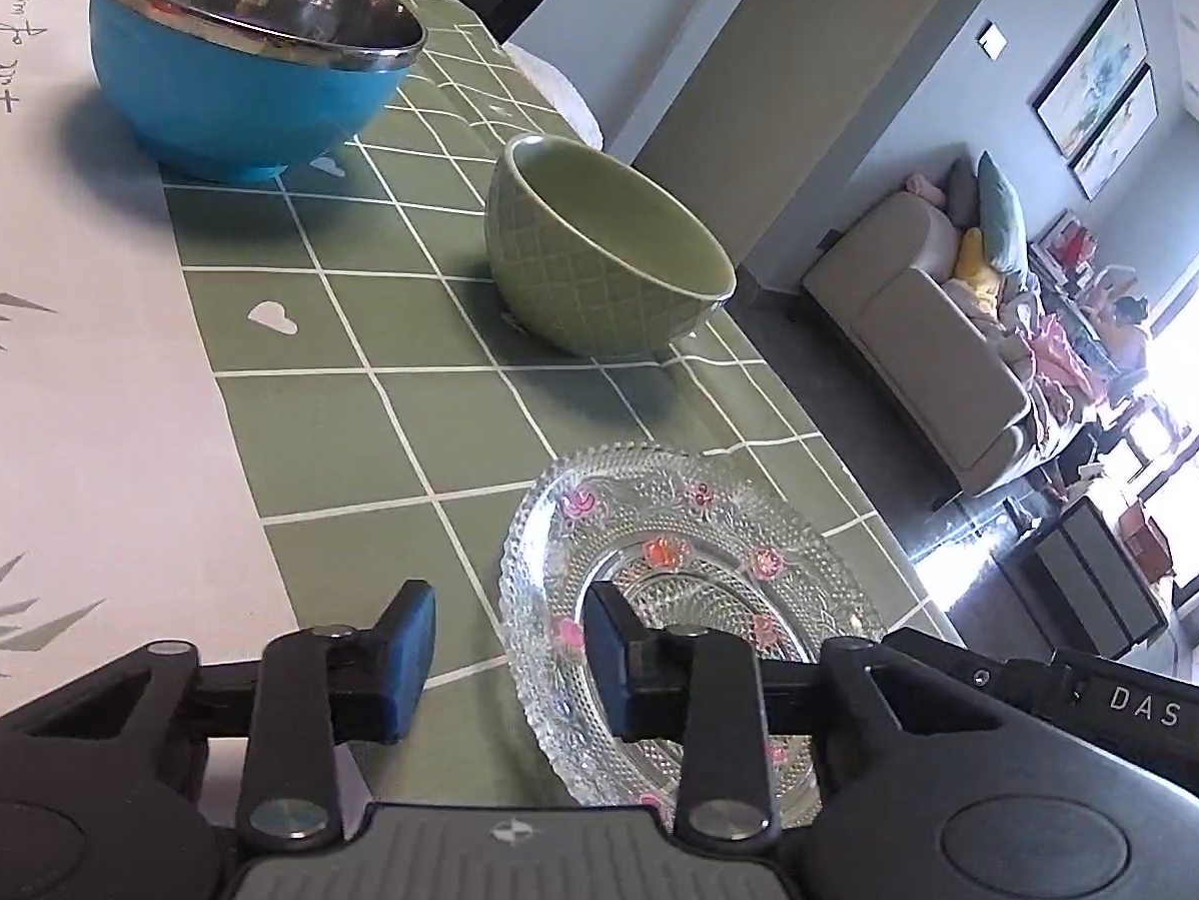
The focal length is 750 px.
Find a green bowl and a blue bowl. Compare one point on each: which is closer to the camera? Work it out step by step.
Green bowl: at (605, 267), depth ≈ 22.6 cm
Blue bowl: at (243, 55), depth ≈ 19.0 cm
Depths: 19.0 < 22.6
Closer to the camera: blue bowl
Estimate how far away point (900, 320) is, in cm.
222.9
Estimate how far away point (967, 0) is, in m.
1.715
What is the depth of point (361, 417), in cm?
20.4
